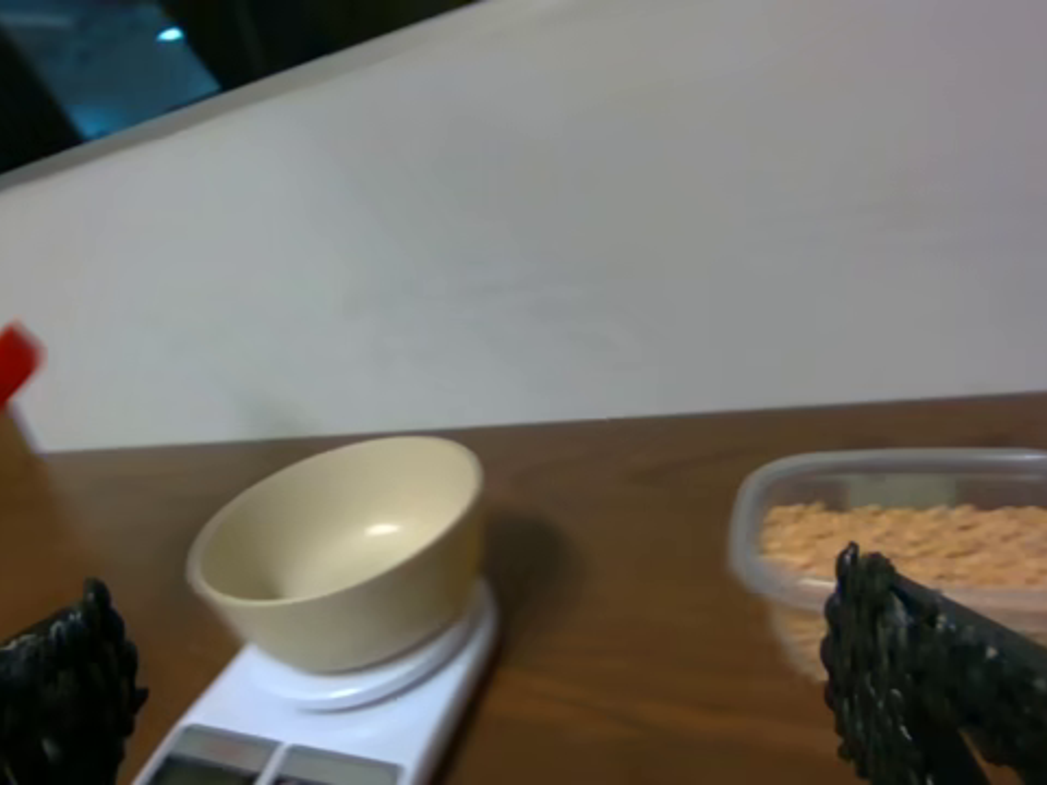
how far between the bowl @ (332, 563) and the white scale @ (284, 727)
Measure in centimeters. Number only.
11.3
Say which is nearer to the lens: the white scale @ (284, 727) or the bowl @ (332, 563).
white scale
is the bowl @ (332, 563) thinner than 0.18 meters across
Yes.
